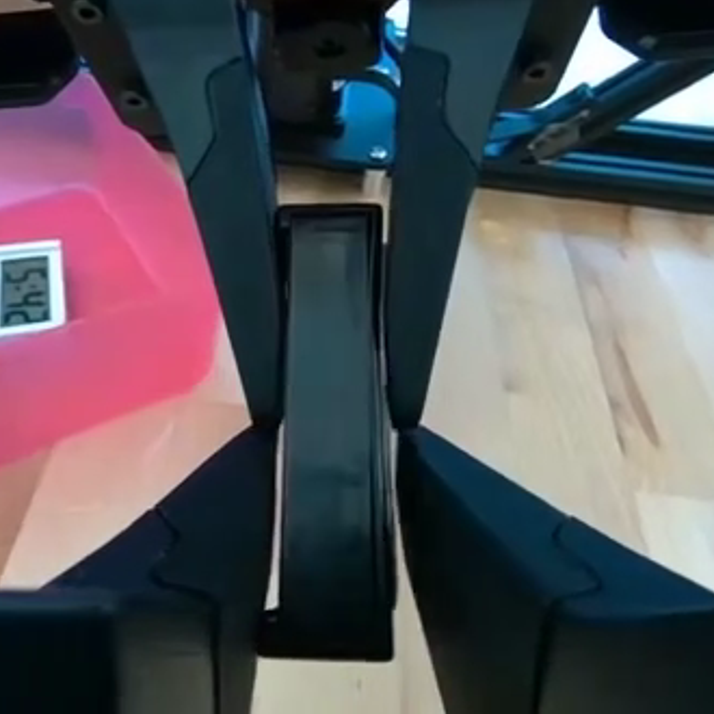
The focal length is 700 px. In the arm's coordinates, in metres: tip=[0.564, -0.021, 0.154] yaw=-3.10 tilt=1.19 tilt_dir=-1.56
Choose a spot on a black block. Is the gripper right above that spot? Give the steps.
Black block: at (332, 325)
Where the gripper would land: (333, 453)
Offset right in the picture ≈ -0.003 m
Offset up in the picture ≈ 0.004 m
Picture right, in the arm's axes = (cos(yaw), sin(yaw)) = (cos(-3.10), sin(-3.10)) = (-0.999, -0.042)
Picture up, in the arm's axes = (-sin(yaw), cos(yaw)) = (0.042, -0.999)
Move = offset right × picture right + offset up × picture up = -0.003 × (-0.999, -0.042) + 0.004 × (0.042, -0.999) = (0.003, -0.004) m
New position = tip + move = (0.564, -0.021) + (0.003, -0.004) = (0.567, -0.025) m
Distance to move = √(0.003² + (-0.004)²) = 0.005 m
Lined up (within 0.02 m)? 0.005 < 0.02, so yes
